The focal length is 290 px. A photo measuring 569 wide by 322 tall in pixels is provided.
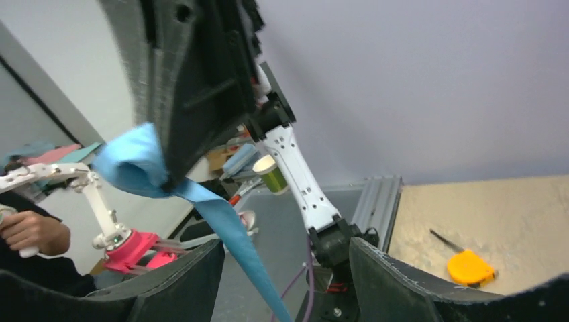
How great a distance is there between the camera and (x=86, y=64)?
2291mm

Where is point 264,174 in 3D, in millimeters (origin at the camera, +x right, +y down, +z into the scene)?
(-76, 28, 871)

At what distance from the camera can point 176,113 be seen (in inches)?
5.02

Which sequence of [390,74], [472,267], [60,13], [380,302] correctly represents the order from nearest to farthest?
[380,302], [472,267], [390,74], [60,13]

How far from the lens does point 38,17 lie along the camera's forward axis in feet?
6.87

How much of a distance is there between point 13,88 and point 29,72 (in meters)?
0.15

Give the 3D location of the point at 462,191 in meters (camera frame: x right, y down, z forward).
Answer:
(0.377, 0.058, 0.629)

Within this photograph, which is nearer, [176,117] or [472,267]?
[176,117]

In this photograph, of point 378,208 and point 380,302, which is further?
point 378,208

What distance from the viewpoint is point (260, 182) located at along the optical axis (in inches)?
40.68

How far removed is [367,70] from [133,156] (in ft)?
1.94

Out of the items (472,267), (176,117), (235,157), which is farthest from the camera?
(235,157)

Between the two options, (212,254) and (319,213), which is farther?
(319,213)

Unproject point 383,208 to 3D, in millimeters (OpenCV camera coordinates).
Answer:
(222, 103, 689)

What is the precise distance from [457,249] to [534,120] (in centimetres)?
28.0

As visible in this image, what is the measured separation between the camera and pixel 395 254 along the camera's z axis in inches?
22.70

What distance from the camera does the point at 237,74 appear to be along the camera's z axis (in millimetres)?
175

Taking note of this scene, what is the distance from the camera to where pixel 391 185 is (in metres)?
0.74

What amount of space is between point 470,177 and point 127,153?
2.398 ft

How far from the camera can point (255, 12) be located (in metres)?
0.30

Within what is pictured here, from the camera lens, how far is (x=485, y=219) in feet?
1.80

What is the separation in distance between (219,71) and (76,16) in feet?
9.50

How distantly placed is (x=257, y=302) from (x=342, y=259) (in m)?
0.24
